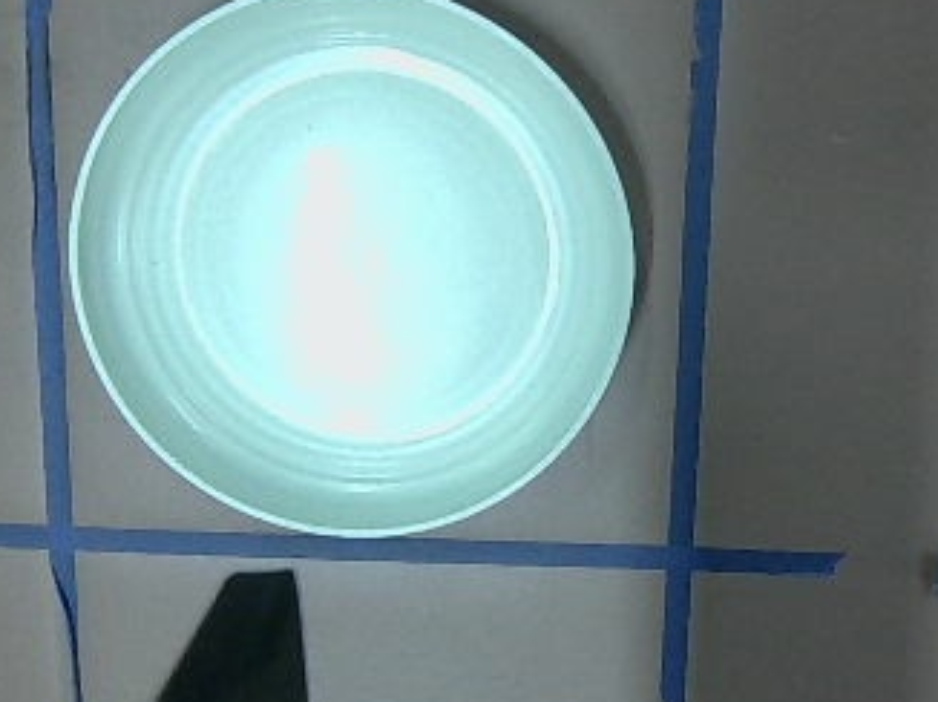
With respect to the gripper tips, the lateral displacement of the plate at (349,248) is 11.2 centimetres left.
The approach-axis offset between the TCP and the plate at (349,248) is 32.8 centimetres.
